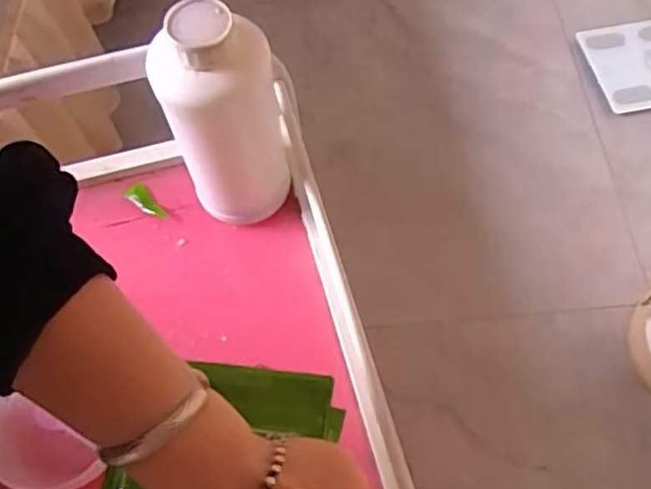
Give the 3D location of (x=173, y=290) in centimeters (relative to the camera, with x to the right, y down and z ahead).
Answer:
(-13.7, 3.9, 60.5)

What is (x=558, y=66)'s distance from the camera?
1.535m

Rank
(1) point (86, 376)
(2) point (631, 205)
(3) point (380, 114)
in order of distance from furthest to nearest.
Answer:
(3) point (380, 114)
(2) point (631, 205)
(1) point (86, 376)

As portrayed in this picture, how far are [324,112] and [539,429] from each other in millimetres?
861

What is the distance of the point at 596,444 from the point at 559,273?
1.090 ft

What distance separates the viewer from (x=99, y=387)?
333 millimetres

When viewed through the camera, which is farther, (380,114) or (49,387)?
(380,114)

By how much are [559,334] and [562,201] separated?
0.308m

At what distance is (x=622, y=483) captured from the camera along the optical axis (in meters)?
1.252

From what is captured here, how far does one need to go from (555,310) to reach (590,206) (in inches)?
10.40

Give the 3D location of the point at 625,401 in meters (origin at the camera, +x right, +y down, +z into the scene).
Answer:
(0.603, 0.308, 1.321)

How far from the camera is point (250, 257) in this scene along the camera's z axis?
610 millimetres

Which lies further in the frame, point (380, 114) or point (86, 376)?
point (380, 114)

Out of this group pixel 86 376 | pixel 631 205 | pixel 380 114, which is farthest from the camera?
pixel 380 114

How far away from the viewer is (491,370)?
4.174 feet

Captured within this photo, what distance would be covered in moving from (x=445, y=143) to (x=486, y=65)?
231mm

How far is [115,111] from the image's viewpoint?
1.383m

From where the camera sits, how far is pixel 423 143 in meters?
1.569

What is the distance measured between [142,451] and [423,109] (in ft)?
4.535

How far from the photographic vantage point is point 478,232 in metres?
1.438

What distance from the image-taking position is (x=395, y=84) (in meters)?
1.615

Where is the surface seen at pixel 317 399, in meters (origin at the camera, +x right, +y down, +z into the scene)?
(-0.004, 0.093, 0.409)

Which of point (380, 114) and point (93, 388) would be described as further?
point (380, 114)
